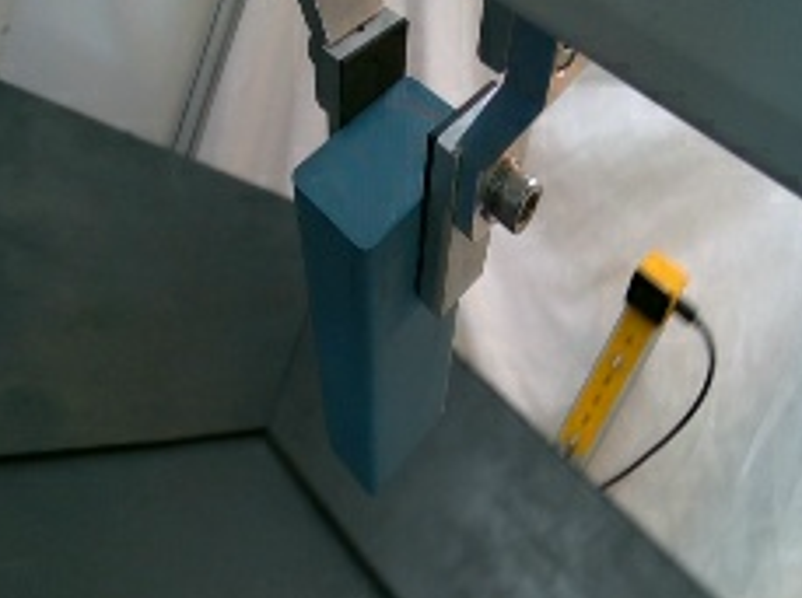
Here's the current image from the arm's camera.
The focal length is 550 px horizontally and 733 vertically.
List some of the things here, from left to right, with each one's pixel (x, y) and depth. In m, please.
1. bright blue object: [383, 354]; 0.144 m
2. yellow power strip: [656, 285]; 0.530 m

